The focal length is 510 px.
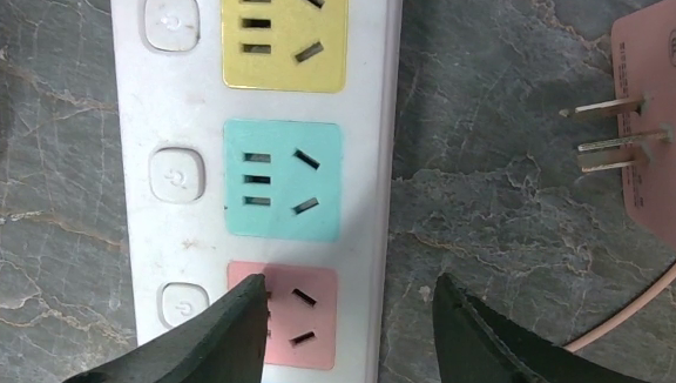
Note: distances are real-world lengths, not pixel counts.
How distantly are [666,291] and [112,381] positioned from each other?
16.9 cm

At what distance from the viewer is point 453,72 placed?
16.0 centimetres

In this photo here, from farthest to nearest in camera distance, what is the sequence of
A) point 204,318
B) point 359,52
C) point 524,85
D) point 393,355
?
point 393,355, point 524,85, point 359,52, point 204,318

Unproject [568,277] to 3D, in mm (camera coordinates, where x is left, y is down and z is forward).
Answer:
(-78, 29, 167)

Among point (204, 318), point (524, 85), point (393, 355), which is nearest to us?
point (204, 318)

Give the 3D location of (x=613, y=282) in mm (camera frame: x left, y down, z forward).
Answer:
(-93, 31, 166)

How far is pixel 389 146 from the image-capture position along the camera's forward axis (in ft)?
0.47

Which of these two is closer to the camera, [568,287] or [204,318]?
[204,318]

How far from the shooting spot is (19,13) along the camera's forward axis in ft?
0.58

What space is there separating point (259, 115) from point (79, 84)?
0.08 m

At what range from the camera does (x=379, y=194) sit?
142 mm

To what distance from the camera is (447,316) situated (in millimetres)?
120

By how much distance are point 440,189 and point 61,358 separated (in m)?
0.17

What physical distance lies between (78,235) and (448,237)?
137 mm

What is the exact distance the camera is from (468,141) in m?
0.16

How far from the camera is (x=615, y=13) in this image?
5.89 inches

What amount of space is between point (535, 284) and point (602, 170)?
4.3 centimetres

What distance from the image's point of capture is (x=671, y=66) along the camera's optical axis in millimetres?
111

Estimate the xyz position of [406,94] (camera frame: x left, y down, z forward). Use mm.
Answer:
(-22, -31, 164)

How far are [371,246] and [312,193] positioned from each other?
0.02 meters

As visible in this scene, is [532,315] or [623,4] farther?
[532,315]

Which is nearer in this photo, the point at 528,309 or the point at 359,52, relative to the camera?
the point at 359,52

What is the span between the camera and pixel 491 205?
0.17 metres
